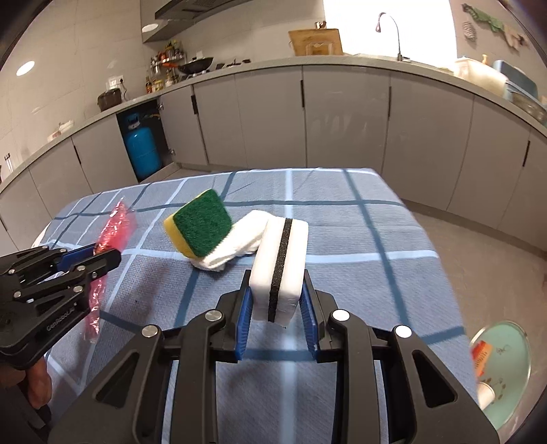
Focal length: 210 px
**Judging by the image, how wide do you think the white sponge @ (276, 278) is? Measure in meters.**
roughly 0.026m

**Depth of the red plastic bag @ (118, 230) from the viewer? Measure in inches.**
roughly 6.1in

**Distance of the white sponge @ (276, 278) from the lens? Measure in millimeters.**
roughly 102mm

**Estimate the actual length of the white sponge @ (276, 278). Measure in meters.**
roughly 0.065m

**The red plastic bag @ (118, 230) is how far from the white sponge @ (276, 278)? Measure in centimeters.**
roughly 15.5cm

